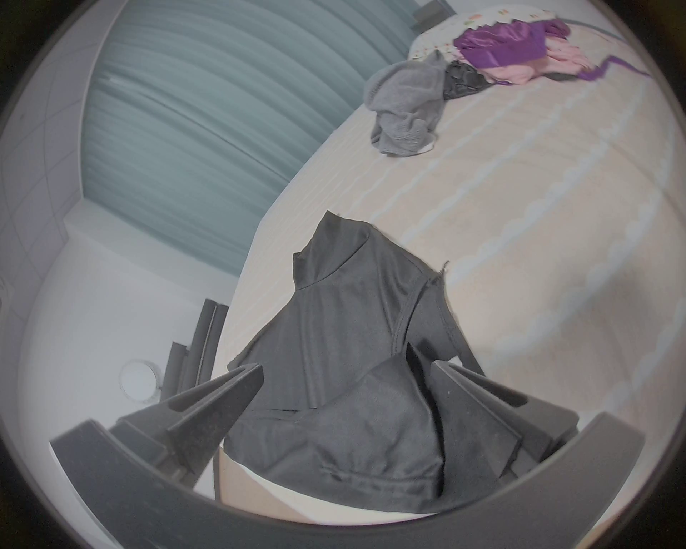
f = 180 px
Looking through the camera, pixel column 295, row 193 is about 82.4cm away.
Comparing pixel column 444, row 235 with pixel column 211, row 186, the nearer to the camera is pixel column 444, row 235.
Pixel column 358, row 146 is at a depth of 47.6cm.
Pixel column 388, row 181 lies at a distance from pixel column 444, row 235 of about 16.1cm.
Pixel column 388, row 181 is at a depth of 28.5cm.
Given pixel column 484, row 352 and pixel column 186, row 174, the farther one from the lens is pixel column 186, row 174.
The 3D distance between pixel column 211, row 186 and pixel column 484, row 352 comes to 204.4cm.
